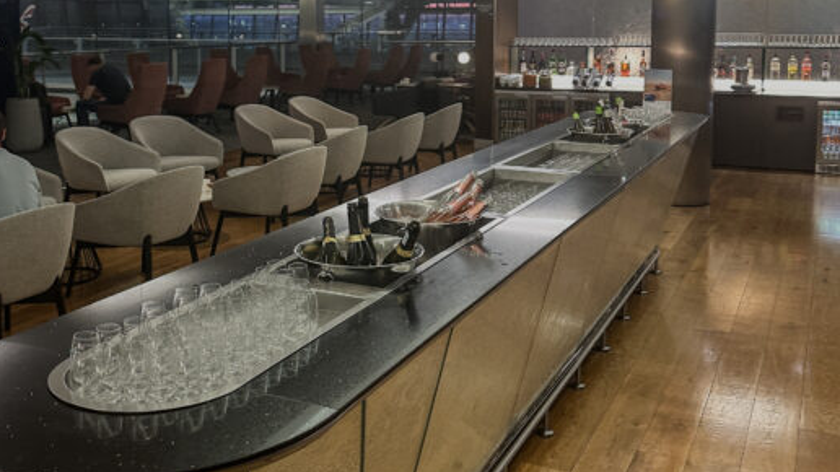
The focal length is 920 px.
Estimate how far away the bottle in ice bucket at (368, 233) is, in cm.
295.3
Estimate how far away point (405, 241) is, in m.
2.920
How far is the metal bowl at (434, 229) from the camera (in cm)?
330.4
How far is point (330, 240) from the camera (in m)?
2.955
